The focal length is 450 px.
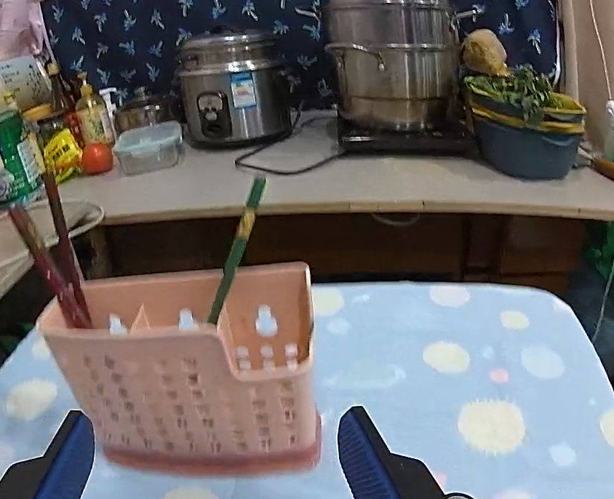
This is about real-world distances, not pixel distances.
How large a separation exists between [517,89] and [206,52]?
2.067ft

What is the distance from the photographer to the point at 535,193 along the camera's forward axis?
718 millimetres

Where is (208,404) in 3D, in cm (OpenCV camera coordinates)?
(-6.4, 10.3, 28.4)

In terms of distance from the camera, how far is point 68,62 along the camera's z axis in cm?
117.6

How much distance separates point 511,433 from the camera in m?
0.332

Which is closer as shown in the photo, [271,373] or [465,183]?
[271,373]

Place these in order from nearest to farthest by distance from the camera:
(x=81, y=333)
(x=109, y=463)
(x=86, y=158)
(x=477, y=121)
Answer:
(x=81, y=333)
(x=109, y=463)
(x=477, y=121)
(x=86, y=158)

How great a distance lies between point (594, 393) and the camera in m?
0.361

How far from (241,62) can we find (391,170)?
1.303 feet

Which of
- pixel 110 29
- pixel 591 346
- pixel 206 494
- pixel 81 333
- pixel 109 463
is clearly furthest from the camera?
pixel 110 29

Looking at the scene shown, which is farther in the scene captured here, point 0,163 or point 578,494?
point 0,163

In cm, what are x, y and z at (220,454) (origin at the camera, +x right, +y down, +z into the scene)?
(-6.2, 15.5, 31.2)

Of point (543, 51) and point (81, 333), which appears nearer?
point (81, 333)

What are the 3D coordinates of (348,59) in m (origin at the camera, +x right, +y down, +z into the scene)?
(0.092, -0.370, 0.827)

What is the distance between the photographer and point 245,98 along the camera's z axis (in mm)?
933

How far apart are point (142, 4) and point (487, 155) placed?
0.974 metres

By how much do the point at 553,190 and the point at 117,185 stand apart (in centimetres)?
85.2

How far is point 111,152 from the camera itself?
963 millimetres

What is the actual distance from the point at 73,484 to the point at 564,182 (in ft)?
2.960

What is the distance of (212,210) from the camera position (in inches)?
28.24

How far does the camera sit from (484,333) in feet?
1.482

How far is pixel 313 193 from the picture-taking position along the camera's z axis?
734mm

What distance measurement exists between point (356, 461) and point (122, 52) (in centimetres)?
136.2
